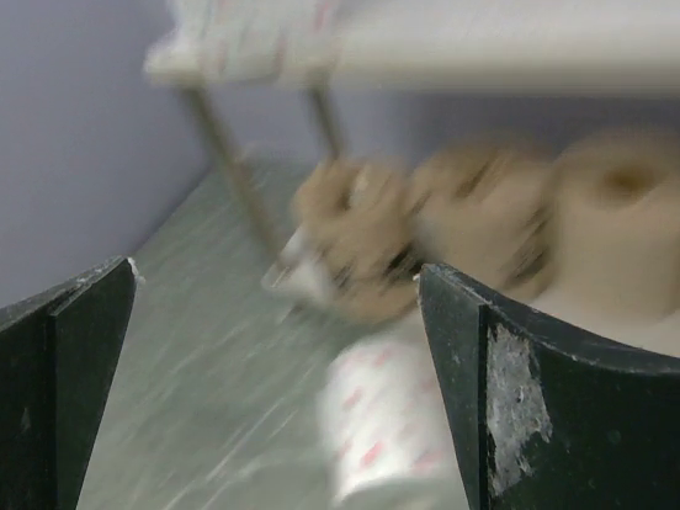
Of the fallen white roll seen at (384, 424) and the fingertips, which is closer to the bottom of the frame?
The fallen white roll seen at (384, 424) is closer to the bottom edge than the fingertips.

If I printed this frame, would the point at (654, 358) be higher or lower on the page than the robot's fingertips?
The point at (654, 358) is lower in the frame.

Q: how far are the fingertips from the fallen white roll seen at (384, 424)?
About 26.7 cm from the fallen white roll seen at (384, 424).

